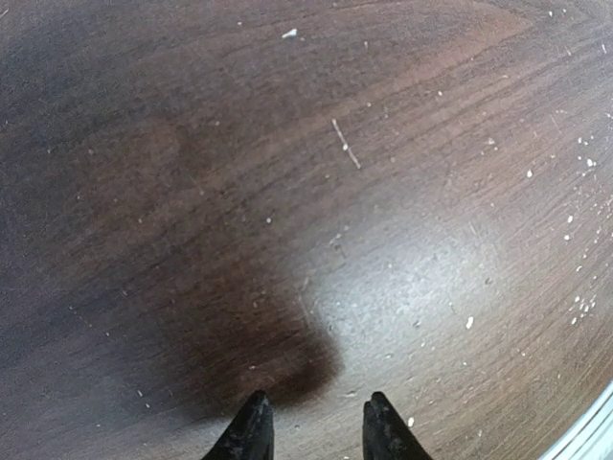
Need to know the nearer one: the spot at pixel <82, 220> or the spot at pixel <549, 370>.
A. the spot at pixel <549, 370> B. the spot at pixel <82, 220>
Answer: B. the spot at pixel <82, 220>
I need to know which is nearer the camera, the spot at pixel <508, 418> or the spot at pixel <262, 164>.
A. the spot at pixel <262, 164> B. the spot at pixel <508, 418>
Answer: A. the spot at pixel <262, 164>
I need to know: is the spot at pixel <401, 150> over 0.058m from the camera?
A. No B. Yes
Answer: B. Yes
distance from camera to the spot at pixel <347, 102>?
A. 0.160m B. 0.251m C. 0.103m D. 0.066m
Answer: C. 0.103m
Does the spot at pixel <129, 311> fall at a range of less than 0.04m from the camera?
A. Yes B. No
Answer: B. No
